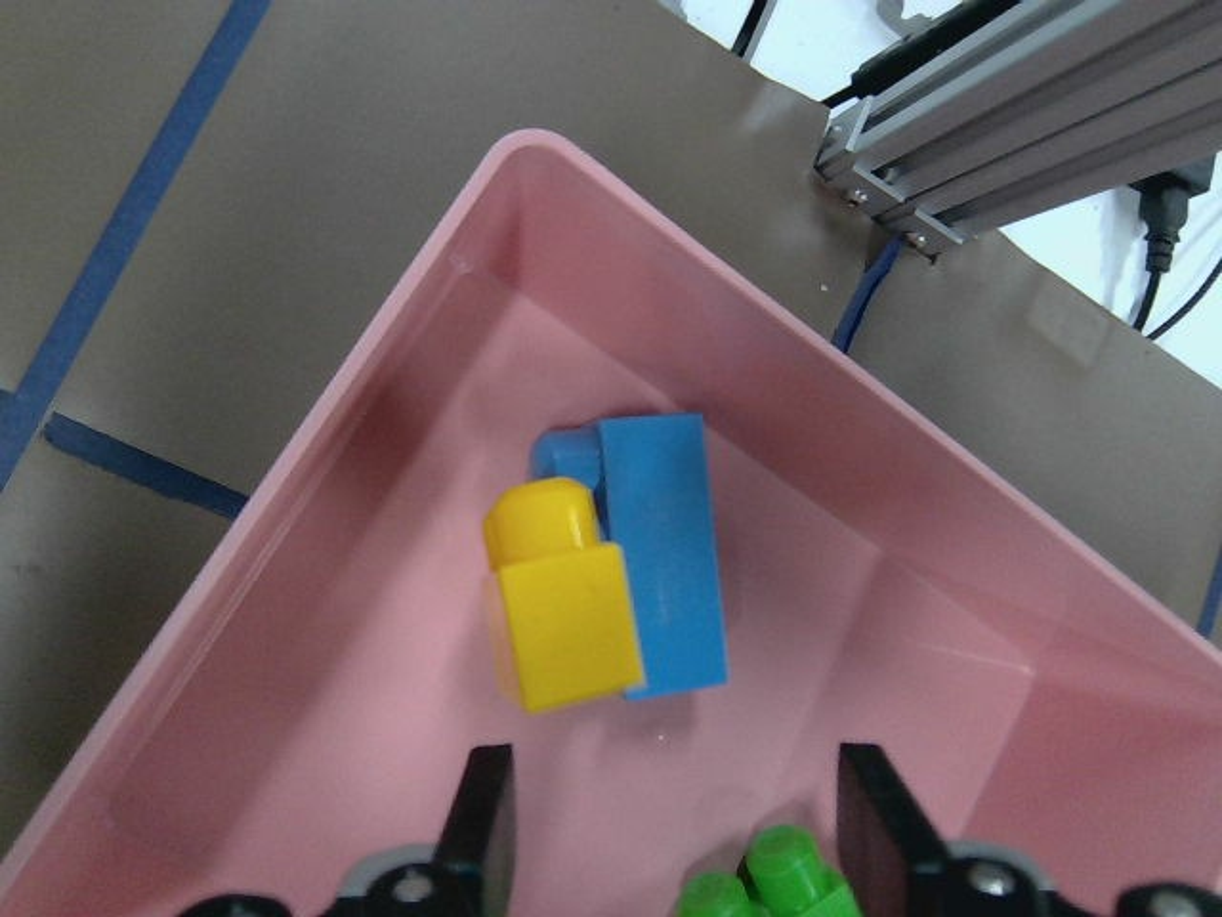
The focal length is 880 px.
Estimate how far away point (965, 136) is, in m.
0.300
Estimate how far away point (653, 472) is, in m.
0.304
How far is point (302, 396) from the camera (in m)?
0.298
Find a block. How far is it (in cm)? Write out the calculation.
Position in the image: (562, 602)
Opposite edges: (536, 482), (577, 702)
Span in pixels = √((577 − 536)² + (702 − 482)²) = 224 px
Actual span ≈ 6.6 cm
Distance from the camera = focal length × actual span / span in pixels = 880 × 6.6 / 224 = 25.9 cm
